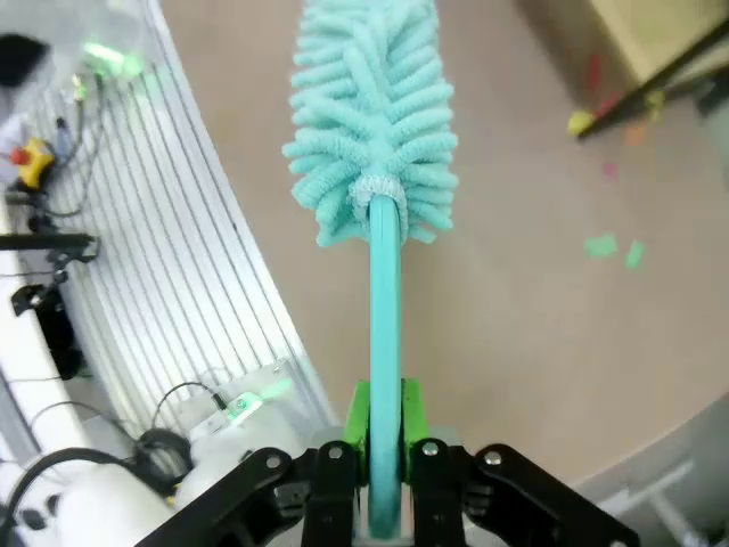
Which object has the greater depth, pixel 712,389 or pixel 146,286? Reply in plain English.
As for pixel 712,389 and pixel 146,286, the farther away is pixel 146,286.

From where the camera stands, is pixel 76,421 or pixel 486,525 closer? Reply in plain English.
Of pixel 486,525 and pixel 76,421, the one nearer the lens is pixel 486,525.

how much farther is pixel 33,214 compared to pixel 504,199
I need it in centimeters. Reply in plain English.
The depth of pixel 33,214 exceeds that of pixel 504,199 by 24.4 cm.

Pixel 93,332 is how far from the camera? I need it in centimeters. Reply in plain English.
Seen from the camera, pixel 93,332 lies at a depth of 68.4 cm.

